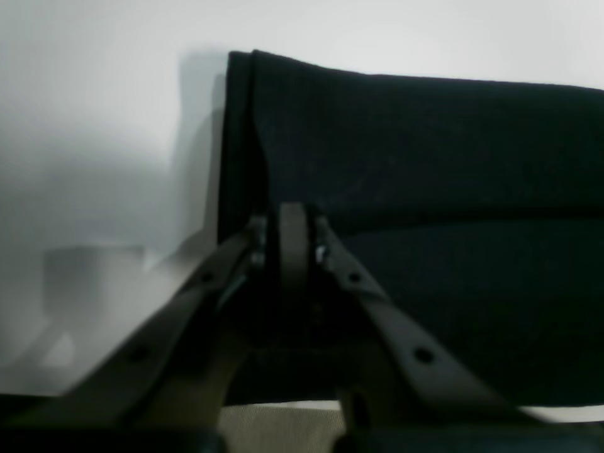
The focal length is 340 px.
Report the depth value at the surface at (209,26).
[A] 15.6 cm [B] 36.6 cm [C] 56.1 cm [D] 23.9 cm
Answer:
A
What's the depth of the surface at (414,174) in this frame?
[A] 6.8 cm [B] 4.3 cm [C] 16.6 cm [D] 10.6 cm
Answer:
C
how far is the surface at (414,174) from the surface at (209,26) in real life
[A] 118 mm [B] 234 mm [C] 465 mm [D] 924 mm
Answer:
A
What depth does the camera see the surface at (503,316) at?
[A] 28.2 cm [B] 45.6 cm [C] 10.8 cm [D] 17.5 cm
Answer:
D
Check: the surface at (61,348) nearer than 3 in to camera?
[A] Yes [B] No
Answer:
B
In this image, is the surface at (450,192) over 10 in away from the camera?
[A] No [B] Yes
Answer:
A
